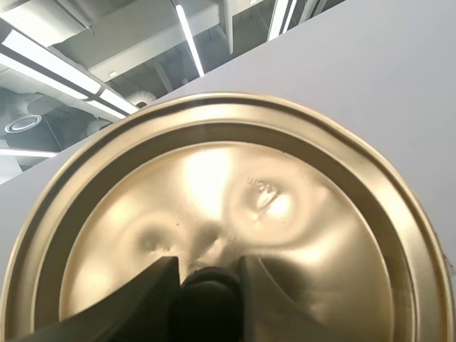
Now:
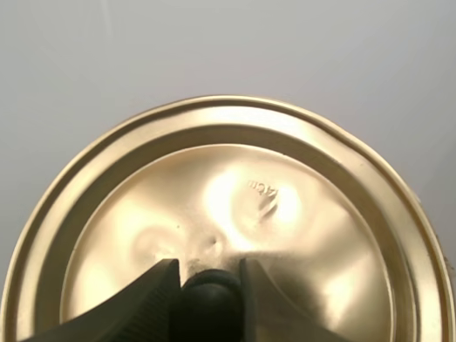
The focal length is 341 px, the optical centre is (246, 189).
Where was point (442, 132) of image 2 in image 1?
out of view
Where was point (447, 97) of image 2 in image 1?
out of view
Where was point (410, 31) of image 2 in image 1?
out of view
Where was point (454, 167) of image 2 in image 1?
out of view
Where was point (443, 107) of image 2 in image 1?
out of view
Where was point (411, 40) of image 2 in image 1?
out of view
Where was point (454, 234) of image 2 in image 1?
out of view
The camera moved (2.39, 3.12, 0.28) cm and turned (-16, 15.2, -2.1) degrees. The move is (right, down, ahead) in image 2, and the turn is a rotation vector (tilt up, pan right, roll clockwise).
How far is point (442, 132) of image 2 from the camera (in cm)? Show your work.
In image 1: out of view, so can't triangulate
Depth by eye ≈ 46.6 cm
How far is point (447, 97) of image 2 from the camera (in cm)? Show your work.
In image 1: out of view, so can't triangulate
Depth by eye ≈ 44.9 cm
